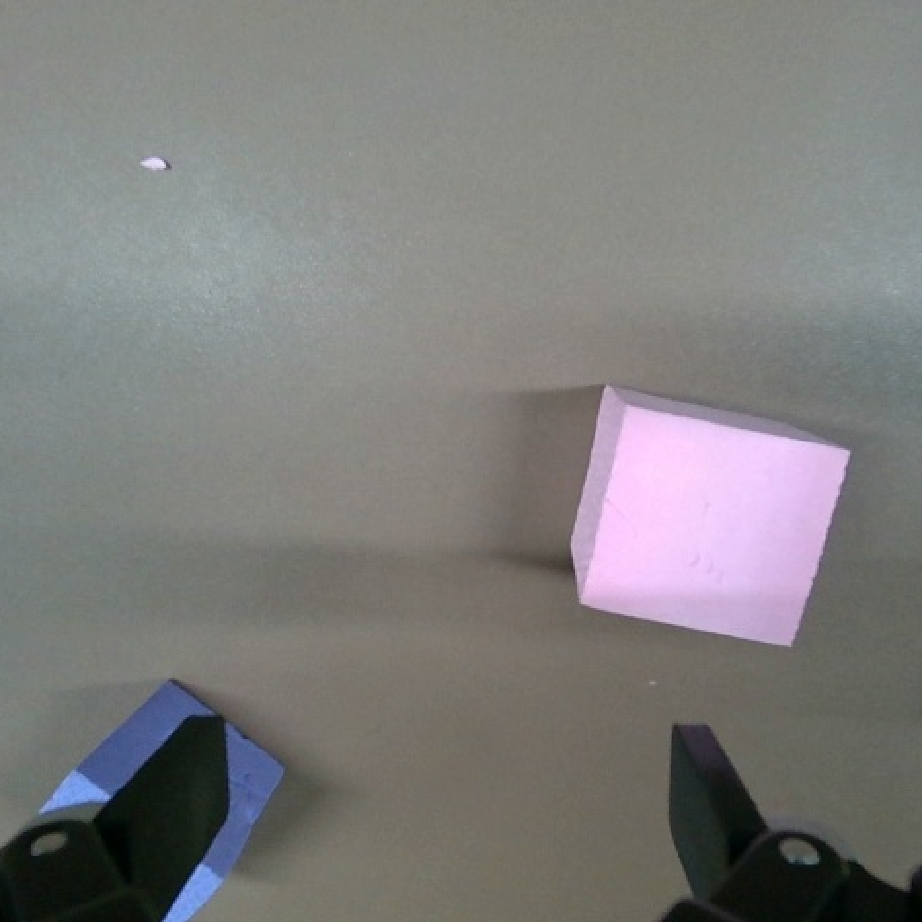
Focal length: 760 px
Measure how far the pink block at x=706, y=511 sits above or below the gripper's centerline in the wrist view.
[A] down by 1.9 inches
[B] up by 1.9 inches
[B] up by 1.9 inches
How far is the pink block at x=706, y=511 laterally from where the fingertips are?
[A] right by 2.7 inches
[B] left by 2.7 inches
[A] right by 2.7 inches
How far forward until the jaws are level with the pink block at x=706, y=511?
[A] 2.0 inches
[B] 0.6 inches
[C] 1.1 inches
[A] 2.0 inches
